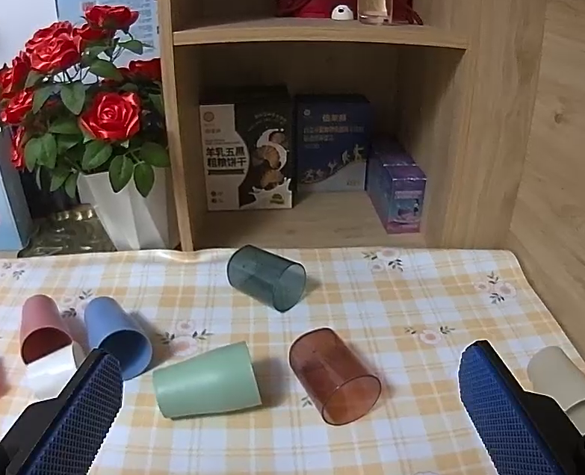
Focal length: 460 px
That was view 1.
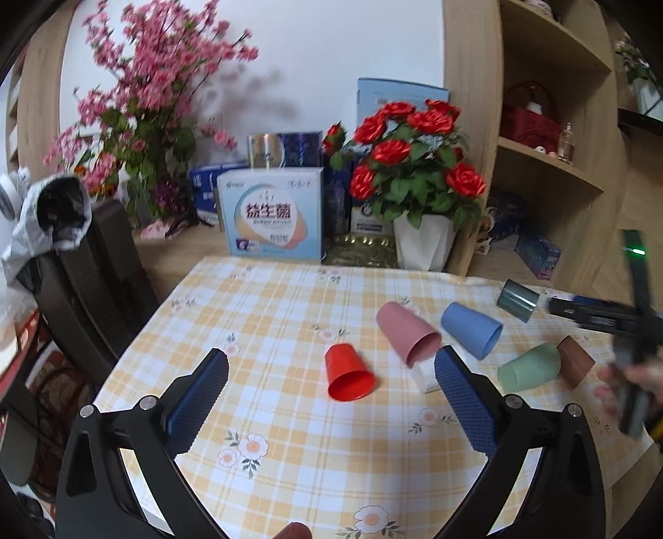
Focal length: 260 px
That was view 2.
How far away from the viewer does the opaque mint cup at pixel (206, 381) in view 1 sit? 45.2 cm
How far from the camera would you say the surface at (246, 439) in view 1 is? 45.1 cm
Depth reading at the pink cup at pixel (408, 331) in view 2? 36.3 cm
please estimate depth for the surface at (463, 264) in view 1 72.4 cm
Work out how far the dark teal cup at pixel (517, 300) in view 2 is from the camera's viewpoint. 45.1 cm
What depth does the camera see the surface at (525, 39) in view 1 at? 58.7 cm
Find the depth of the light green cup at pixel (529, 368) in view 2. 29.1 cm
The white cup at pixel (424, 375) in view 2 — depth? 31.8 cm
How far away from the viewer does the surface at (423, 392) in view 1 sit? 50.3 cm
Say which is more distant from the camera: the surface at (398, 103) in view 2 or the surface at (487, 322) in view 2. the surface at (398, 103) in view 2
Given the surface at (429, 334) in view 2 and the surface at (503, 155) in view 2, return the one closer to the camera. the surface at (429, 334) in view 2
